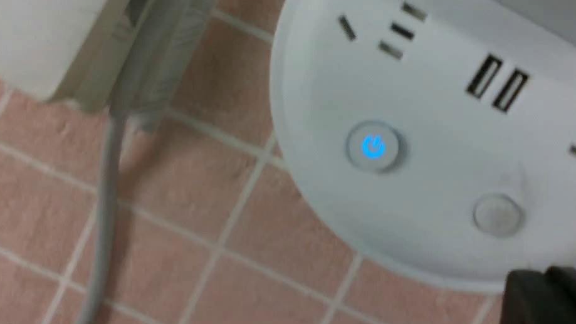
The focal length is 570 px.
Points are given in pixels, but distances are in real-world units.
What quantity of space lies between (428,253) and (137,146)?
111 millimetres

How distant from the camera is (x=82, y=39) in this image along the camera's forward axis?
0.560ft

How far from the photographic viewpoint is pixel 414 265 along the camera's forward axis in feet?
0.573

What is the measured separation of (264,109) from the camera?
20.3 cm

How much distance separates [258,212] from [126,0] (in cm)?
8.3

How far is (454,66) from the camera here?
16.1 cm

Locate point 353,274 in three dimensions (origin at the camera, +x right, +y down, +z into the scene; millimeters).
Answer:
(24, 41, 206)

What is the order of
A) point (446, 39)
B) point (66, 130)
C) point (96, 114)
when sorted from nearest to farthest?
point (446, 39) → point (96, 114) → point (66, 130)

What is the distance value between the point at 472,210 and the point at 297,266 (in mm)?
71

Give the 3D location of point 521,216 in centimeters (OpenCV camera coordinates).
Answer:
(6.9, 1.6, 16.4)

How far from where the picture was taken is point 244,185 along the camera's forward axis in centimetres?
20.8

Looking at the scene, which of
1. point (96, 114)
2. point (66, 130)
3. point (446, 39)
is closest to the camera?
point (446, 39)

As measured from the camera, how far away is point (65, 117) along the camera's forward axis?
0.214 metres

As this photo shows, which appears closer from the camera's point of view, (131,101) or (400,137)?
(400,137)

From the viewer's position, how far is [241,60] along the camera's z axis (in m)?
0.202

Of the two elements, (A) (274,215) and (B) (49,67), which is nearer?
(B) (49,67)

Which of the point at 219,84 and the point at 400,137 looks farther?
the point at 219,84

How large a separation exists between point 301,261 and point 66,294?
0.302 ft

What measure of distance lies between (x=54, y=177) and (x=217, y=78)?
7.2cm

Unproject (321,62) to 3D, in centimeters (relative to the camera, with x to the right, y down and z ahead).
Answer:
(1.0, -2.9, 16.7)

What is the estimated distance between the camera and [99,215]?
21.3cm

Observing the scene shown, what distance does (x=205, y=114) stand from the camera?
0.677ft
